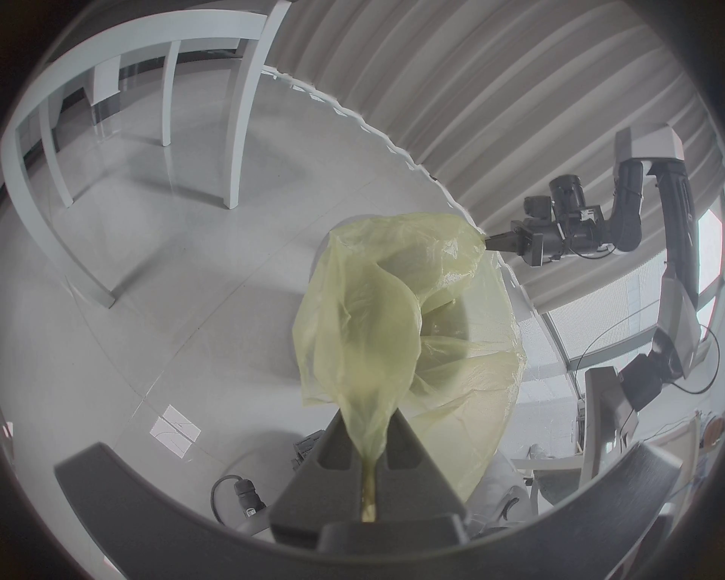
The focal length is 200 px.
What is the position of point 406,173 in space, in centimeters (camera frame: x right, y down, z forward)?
(25.7, -65.9, 98.8)

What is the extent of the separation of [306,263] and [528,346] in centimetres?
144.1

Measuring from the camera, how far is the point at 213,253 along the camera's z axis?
1.105 ft

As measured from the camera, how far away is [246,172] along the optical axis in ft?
1.479

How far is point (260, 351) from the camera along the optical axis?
32.2 centimetres

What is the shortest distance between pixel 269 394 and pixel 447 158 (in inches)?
55.13

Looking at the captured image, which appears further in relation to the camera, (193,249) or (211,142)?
(211,142)

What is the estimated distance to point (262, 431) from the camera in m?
0.267

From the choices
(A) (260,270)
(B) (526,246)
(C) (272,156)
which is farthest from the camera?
(C) (272,156)

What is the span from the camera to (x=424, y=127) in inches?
36.51

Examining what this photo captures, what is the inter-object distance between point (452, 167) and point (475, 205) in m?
0.295

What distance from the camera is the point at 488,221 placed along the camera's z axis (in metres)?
1.109

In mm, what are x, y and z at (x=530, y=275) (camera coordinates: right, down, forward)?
(1257, -117, 1172)

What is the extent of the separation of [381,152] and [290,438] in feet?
4.124

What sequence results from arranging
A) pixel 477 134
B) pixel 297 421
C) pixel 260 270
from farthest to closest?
pixel 477 134 > pixel 260 270 > pixel 297 421

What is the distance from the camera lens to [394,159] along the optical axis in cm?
99.8

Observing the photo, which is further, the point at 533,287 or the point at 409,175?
the point at 533,287

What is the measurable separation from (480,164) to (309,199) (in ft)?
3.566

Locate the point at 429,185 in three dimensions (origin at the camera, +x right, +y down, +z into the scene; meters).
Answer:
(0.432, -0.665, 1.103)

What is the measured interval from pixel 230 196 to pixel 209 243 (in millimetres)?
116

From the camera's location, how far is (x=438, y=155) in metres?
1.023

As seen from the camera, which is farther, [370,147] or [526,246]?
[370,147]

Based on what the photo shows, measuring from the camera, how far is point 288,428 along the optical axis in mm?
290
